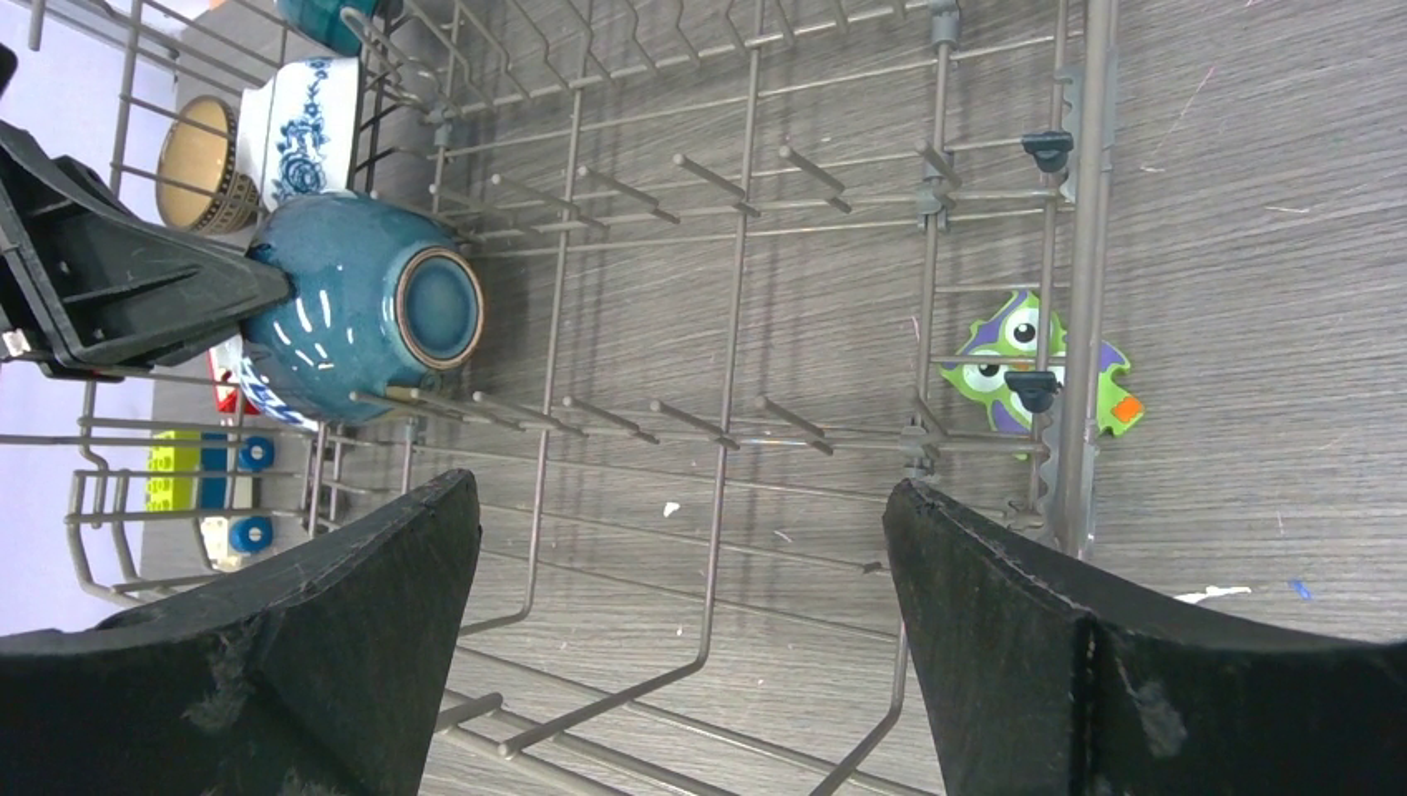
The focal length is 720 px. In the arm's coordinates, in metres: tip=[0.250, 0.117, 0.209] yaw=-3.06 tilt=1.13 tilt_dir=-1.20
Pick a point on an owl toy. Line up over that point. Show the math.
Owl toy: at (1004, 335)
Spot straight below the gripper: (920, 516)
Error right in the picture ≈ 0.043 m
Error up in the picture ≈ 0.072 m
Picture right, in the arm's axes = (cos(yaw), sin(yaw)) = (cos(-3.06), sin(-3.06)) = (-0.997, -0.082)
Picture up, in the arm's axes = (-sin(yaw), cos(yaw)) = (0.082, -0.997)
Move = error right · picture right + error up · picture up = 0.043 · (-0.997, -0.082) + 0.072 · (0.082, -0.997) = (-0.037, -0.075) m
New position = tip + move = (0.250, 0.117) + (-0.037, -0.075) = (0.213, 0.042) m
Length of the move = √((-0.037)² + (-0.075)²) = 0.084 m
Lined up before the move (within 0.02 m)? 0.084 ≥ 0.02, so no
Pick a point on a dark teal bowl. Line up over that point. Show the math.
Dark teal bowl: at (379, 324)
Spot straight below the gripper: (920, 516)
Error right in the picture ≈ -0.207 m
Error up in the picture ≈ 0.086 m
Picture right, in the arm's axes = (cos(yaw), sin(yaw)) = (cos(-3.06), sin(-3.06)) = (-0.997, -0.082)
Picture up, in the arm's axes = (-sin(yaw), cos(yaw)) = (0.082, -0.997)
Move = error right · picture right + error up · picture up = -0.207 · (-0.997, -0.082) + 0.086 · (0.082, -0.997) = (0.213, -0.069) m
New position = tip + move = (0.250, 0.117) + (0.213, -0.069) = (0.463, 0.048) m
Length of the move = √(0.213² + (-0.069)²) = 0.224 m
Lined up before the move (within 0.02 m)? 0.224 ≥ 0.02, so no
